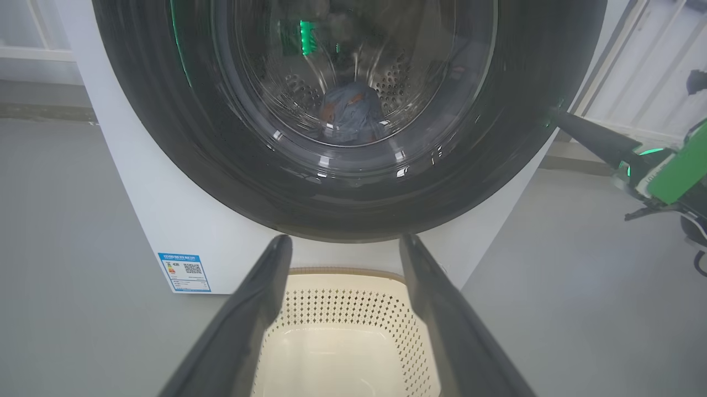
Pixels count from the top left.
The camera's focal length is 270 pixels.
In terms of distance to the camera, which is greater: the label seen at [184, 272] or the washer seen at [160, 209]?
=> the label
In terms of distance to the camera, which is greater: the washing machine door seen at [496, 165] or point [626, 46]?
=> point [626, 46]
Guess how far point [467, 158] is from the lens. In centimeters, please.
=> 32.8 cm
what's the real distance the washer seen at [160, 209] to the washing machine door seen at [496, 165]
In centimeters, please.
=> 45.9 cm
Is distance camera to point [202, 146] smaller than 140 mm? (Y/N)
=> N
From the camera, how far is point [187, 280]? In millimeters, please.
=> 480 mm
